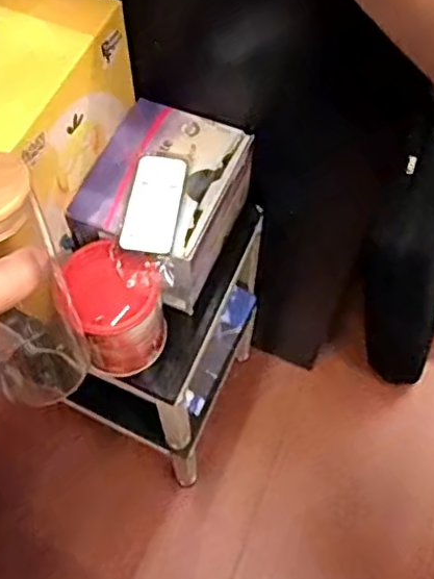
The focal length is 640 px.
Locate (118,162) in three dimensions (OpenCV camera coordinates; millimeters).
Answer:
(-80, -103, 505)

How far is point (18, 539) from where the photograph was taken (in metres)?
0.770

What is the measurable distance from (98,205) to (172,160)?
6.8 cm

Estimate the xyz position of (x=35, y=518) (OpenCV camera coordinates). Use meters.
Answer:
(-0.216, 0.264, 0.787)

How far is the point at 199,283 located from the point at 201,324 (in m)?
0.046

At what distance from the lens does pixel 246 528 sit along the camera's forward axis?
2.791 feet

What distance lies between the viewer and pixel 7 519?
771 millimetres

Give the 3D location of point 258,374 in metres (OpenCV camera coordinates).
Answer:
(0.054, 0.111, 0.912)

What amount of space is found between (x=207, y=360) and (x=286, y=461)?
0.927ft

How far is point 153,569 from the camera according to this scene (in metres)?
0.818

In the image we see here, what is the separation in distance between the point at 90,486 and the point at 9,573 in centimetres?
12.6

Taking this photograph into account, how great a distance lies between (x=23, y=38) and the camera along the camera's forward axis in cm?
42.2

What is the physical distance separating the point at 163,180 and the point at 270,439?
49.3 cm

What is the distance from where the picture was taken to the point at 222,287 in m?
0.589

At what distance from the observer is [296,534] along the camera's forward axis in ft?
2.802

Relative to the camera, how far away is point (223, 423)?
0.887 metres

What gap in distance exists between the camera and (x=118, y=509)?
0.826m

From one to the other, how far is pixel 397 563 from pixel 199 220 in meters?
0.567
